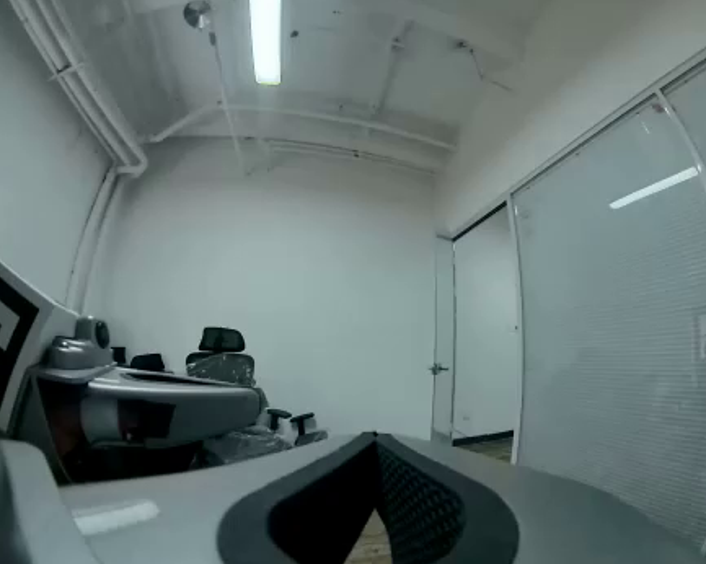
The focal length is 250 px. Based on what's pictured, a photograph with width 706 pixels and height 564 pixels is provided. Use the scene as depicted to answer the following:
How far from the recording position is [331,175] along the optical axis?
2740 mm

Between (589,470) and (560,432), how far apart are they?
268mm

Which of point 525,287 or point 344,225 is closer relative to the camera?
point 525,287

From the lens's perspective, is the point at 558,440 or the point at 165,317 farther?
the point at 165,317

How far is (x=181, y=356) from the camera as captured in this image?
2.015 metres

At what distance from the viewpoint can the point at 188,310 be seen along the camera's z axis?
213.4 centimetres

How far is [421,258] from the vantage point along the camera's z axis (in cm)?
263.4

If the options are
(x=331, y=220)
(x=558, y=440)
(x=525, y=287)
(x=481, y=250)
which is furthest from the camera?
(x=331, y=220)

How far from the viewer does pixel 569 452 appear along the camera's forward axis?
2.680 feet

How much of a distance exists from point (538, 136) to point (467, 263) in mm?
1211

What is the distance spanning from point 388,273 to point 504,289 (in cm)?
118.2

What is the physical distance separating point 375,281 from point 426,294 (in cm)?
56.5

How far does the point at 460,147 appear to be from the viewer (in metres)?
2.366

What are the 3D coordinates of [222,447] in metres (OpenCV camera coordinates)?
(-0.765, 0.901, 1.128)

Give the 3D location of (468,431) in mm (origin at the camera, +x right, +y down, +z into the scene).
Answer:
(996, 1285, 1740)

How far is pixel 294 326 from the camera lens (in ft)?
7.397

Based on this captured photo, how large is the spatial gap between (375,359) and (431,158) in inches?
93.05

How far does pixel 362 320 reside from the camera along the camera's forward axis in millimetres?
2365

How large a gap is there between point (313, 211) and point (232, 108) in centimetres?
132.2

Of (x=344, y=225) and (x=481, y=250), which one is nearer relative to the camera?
(x=481, y=250)

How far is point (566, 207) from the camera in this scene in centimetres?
111.9

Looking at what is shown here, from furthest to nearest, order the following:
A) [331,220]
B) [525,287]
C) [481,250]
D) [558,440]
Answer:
[331,220], [481,250], [525,287], [558,440]

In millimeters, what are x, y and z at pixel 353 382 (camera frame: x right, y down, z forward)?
(-12, 945, 2196)
